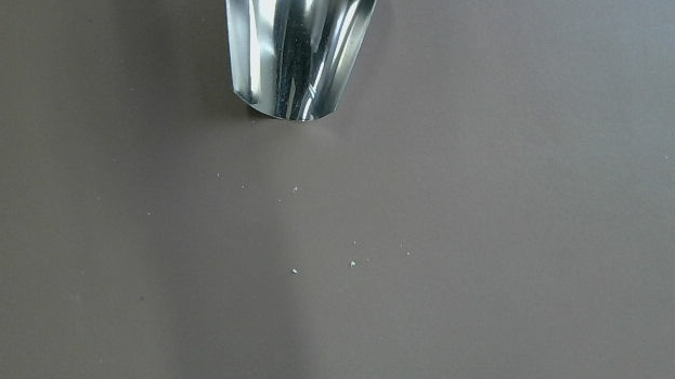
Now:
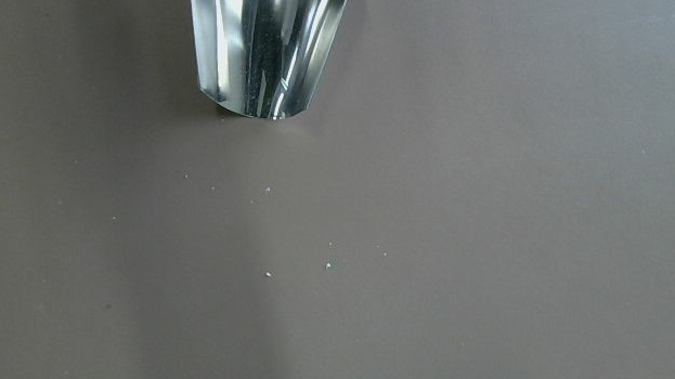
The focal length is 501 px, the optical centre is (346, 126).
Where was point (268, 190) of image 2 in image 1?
[295, 189]
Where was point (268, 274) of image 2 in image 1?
[294, 271]
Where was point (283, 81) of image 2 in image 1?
[311, 87]
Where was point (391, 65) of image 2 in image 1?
[416, 70]
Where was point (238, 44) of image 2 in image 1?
[270, 50]
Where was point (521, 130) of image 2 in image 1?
[544, 135]
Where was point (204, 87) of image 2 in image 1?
[237, 89]
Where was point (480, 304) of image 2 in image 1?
[501, 305]
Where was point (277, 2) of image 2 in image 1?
[308, 9]
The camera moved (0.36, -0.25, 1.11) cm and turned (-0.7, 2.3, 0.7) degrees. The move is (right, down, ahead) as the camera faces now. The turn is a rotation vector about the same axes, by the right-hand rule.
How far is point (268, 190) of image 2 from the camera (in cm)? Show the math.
In image 1: (295, 189)
Lens distortion: small
Corrected for the turn = (295, 189) rotated by (0.7, -2.3, -0.7) degrees = (275, 184)
Disparity in x = 275 - 268 = 7 px, too small to triangulate
Depth ≈ 32.7 cm
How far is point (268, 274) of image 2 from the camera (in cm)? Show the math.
In image 1: (294, 271)
Lens distortion: small
Corrected for the turn = (294, 271) rotated by (0.7, -2.3, -0.7) degrees = (276, 266)
Disparity in x = 276 - 268 = 8 px, too small to triangulate
Depth ≈ 32.6 cm
